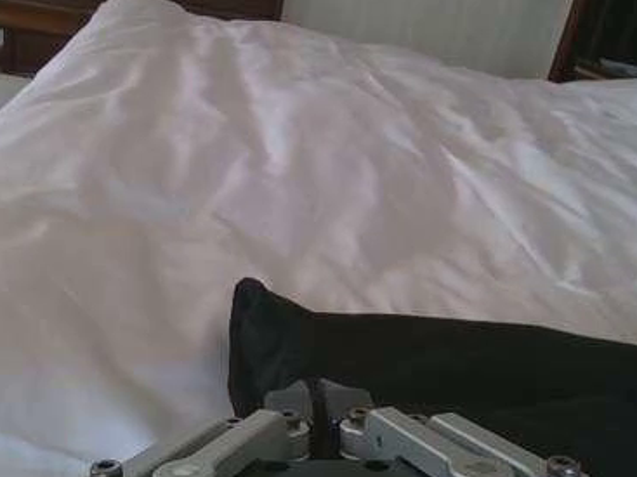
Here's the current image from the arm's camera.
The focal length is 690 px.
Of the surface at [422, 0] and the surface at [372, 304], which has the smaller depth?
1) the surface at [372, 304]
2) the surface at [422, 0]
1)
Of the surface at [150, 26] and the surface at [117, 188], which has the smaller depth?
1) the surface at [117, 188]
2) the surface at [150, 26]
1)
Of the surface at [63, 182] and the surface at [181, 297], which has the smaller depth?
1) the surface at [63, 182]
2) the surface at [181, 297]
2)
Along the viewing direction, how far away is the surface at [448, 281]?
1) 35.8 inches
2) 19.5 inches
2)
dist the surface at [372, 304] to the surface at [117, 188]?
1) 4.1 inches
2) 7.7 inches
2)
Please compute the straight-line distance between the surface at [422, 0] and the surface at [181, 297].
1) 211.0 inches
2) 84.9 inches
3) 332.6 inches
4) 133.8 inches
4)
